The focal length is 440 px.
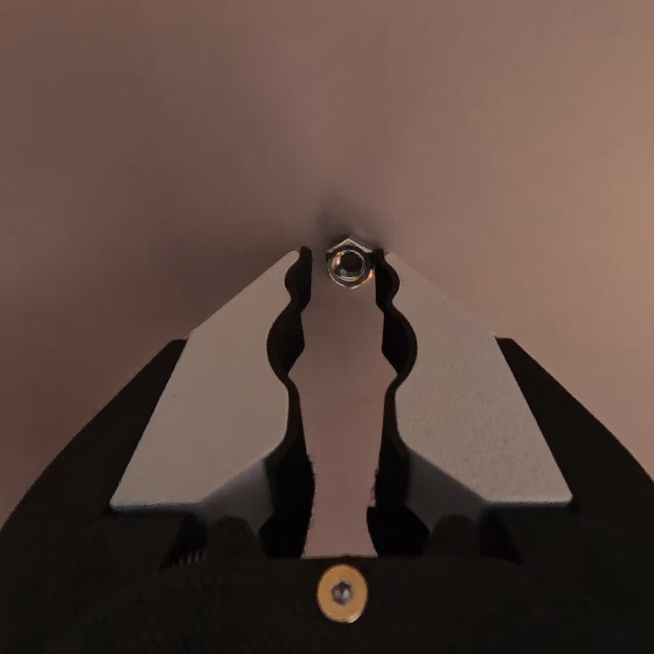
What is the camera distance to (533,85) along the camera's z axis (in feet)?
0.40

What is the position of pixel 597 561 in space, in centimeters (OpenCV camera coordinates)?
(3.5, 3.0, 5.7)

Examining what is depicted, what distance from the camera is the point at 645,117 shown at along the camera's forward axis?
11.9 cm

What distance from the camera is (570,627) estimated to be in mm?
49

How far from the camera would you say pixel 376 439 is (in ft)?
0.63

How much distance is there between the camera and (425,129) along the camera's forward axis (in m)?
0.13

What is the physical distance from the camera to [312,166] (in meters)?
0.15

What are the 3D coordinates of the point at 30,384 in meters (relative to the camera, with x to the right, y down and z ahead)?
(-0.139, 0.025, 0.218)

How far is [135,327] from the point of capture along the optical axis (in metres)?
0.19

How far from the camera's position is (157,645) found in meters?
0.05

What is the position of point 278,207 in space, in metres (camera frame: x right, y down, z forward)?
(-0.017, -0.045, 0.155)

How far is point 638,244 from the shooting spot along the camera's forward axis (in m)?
0.14
